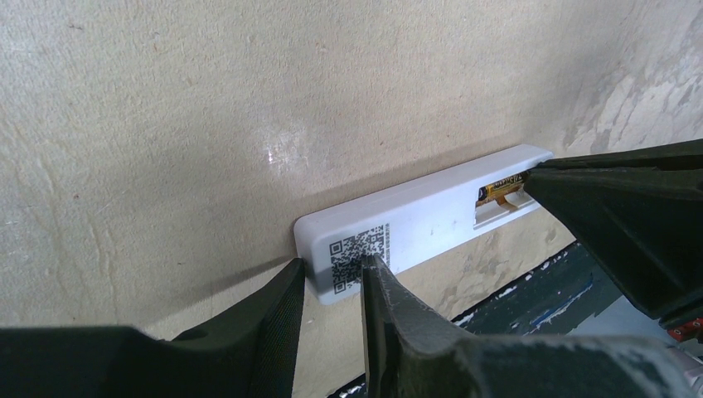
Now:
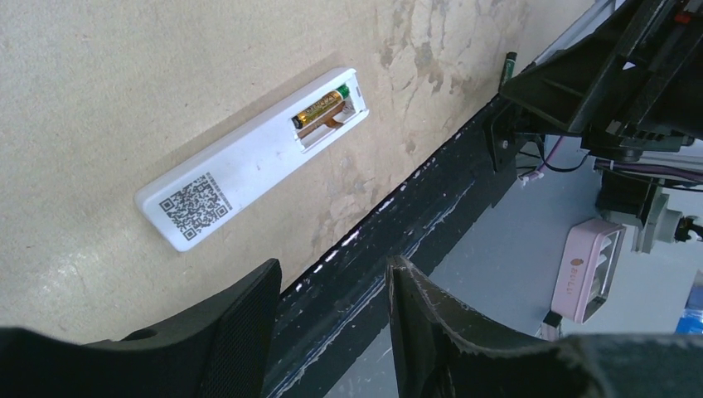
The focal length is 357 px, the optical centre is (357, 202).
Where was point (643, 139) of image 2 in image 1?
moved
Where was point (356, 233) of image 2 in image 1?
[470, 315]
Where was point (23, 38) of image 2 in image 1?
[269, 36]
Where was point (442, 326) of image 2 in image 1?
on the gripper
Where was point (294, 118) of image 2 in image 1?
[481, 189]
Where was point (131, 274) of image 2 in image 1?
hidden
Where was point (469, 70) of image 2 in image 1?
hidden
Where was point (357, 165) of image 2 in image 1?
[500, 244]
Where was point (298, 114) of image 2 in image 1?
[487, 185]
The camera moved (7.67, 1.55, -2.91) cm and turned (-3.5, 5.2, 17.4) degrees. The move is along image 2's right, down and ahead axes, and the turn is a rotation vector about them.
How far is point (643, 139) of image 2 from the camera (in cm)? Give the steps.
Match in image 1: it moved, so can't triangulate
Depth by eye ~ 26.5 cm
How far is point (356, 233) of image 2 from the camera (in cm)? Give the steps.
Match in image 1: (470, 315)
Lens distortion: small
Corrected for the turn = (470, 315) rotated by (3.5, -5.2, -17.4) degrees = (458, 257)
Parallax in x = 458 - 356 = 102 px
Pixels from centre = 458 - 357 = 101 px
Depth = (focal length * move right - pixels from centre * move ahead) / parallax = (357 * 7.67 - 101 * (-2.91)) / 102 = (2738.19 - (-293.91)) / 102 = 3032.1 / 102 = 29.7 cm
